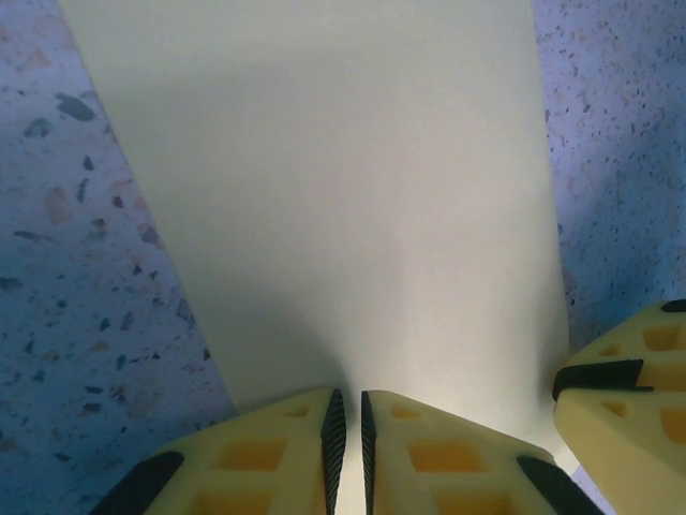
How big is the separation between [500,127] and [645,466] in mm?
86

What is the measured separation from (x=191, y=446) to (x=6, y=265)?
0.127ft

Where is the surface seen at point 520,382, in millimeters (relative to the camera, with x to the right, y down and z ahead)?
(54, 38, 125)

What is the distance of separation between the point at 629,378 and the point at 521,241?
0.154 ft

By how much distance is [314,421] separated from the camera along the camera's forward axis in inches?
2.91

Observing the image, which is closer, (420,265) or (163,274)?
(163,274)

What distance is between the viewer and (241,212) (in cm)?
7.7

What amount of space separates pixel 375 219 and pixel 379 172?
0.033ft

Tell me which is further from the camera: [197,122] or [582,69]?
[582,69]

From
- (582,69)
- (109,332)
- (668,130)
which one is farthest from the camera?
(668,130)

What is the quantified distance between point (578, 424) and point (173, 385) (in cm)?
10.2

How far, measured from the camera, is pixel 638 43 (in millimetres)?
130

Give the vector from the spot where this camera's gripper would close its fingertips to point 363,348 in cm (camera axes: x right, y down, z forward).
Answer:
(0.3, -1.3, 0.2)

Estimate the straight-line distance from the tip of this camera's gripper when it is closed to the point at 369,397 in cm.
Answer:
1.2

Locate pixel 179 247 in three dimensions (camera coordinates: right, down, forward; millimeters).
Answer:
(-28, -2, 72)

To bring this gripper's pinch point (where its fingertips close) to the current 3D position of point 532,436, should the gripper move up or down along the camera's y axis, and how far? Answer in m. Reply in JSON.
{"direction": "down", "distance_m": 0.023}

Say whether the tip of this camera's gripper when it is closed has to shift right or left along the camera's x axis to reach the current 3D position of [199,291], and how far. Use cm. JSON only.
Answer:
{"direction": "left", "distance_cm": 2.7}

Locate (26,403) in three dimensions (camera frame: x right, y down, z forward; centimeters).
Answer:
(-5.0, 2.3, 6.5)

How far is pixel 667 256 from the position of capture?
16.0cm

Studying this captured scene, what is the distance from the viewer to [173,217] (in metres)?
0.07

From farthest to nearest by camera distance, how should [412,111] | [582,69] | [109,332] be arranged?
[582,69], [412,111], [109,332]

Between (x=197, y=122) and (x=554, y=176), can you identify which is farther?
(x=554, y=176)

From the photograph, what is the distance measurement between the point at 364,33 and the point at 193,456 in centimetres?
8.3

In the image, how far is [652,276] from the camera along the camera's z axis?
6.13 inches

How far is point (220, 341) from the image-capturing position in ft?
0.26

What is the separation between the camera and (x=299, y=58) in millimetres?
78

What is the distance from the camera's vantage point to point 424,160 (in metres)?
0.10
